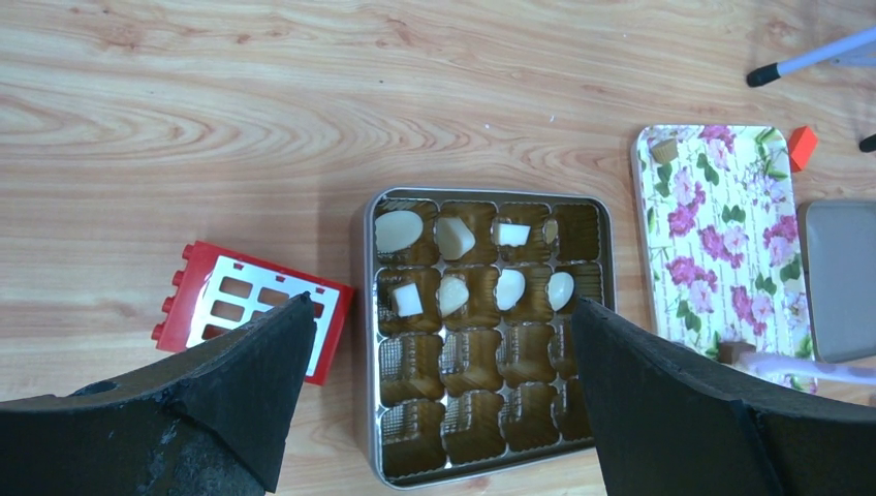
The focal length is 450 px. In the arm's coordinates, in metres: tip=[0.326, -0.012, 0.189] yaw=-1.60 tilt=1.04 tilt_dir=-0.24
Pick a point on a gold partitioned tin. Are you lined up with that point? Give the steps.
Gold partitioned tin: at (469, 393)
Going straight down, the gripper lands at: (369, 302)
Gap right in the image ≈ 0.075 m
Gap up in the image ≈ -0.061 m
Image right, in the arm's axes = (cos(yaw), sin(yaw)) = (cos(-1.60), sin(-1.60)) = (-0.029, -1.000)
Image up, in the arm's axes = (-sin(yaw), cos(yaw)) = (1.000, -0.029)
Move = gap right × image right + gap up × image up = 0.075 × (-0.029, -1.000) + (-0.061) × (1.000, -0.029) = (-0.063, -0.073) m
New position = tip + move = (0.326, -0.012) + (-0.063, -0.073) = (0.263, -0.085) m
Distance to move = √((-0.063)² + (-0.073)²) = 0.096 m
Lined up (within 0.02 m)? 0.096 ≥ 0.02, so no
